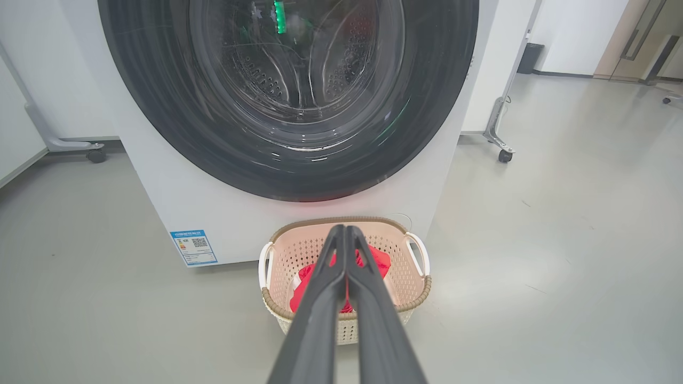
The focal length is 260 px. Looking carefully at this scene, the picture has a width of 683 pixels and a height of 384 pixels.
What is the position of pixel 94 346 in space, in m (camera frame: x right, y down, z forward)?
(-0.379, 0.218, 0.375)

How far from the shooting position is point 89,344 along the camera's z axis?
37.5 centimetres

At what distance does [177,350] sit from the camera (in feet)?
1.32

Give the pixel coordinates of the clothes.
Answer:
(304, 285)

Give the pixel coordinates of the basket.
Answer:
(414, 277)

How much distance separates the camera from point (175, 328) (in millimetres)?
427

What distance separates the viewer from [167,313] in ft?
1.44

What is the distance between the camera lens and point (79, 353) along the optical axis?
0.36 meters

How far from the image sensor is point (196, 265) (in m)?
0.53

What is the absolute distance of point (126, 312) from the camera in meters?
0.42

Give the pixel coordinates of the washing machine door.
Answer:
(213,154)

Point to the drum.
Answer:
[299,80]

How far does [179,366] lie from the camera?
1.279 ft
